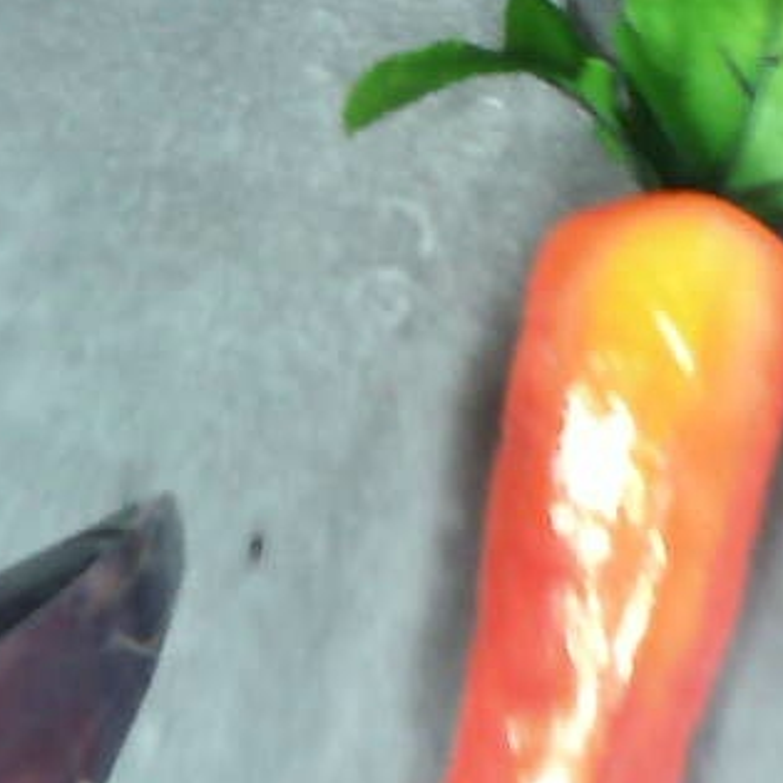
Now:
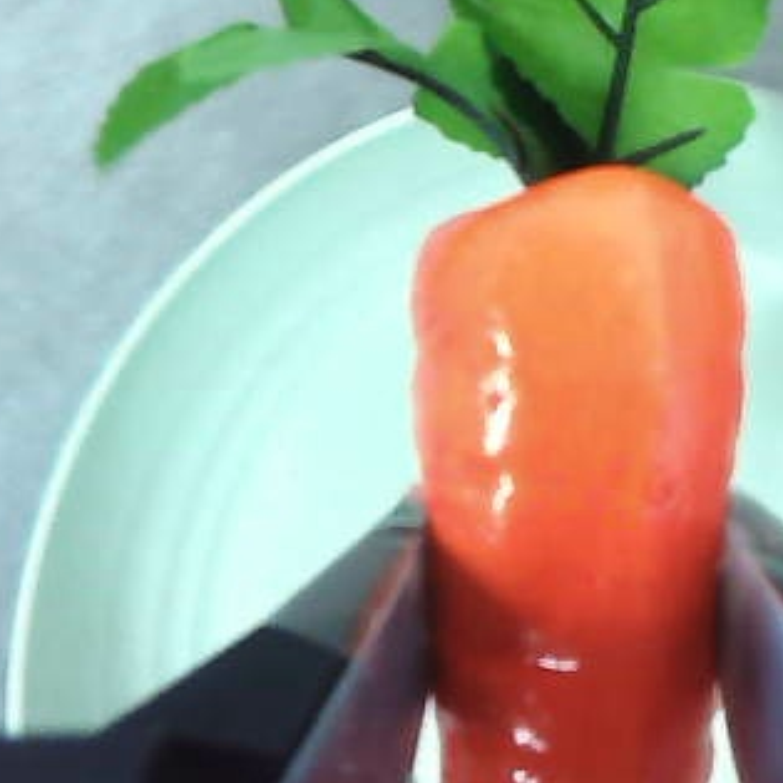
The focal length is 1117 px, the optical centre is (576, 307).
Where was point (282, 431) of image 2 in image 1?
out of view
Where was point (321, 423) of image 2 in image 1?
out of view
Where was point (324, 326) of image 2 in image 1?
out of view
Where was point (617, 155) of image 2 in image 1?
moved
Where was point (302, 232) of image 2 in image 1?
out of view
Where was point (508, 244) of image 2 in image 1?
moved
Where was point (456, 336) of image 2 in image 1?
moved
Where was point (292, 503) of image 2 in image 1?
out of view
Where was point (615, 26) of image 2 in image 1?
moved
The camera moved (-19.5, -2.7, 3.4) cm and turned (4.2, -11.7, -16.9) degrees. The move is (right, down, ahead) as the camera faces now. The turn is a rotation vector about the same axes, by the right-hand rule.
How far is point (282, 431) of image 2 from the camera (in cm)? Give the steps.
Same point in image 1: out of view, so can't triangulate
Depth by eye ≈ 23.6 cm
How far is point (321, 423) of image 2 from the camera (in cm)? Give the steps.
Same point in image 1: out of view, so can't triangulate
Depth by eye ≈ 23.3 cm
